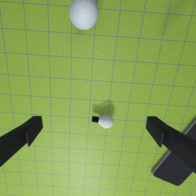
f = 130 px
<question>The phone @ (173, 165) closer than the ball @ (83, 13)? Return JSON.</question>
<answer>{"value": false}</answer>
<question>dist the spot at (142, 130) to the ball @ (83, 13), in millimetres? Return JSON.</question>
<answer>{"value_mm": 221}</answer>
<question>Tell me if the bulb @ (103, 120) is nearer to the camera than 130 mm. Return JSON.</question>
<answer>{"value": false}</answer>
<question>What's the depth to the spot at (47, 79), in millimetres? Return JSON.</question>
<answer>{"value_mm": 219}</answer>
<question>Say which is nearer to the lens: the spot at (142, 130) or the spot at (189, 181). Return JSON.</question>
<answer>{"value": "spot at (142, 130)"}</answer>
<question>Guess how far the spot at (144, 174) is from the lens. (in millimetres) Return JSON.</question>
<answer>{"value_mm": 290}</answer>
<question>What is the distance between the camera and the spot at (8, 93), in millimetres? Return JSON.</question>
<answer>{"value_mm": 223}</answer>
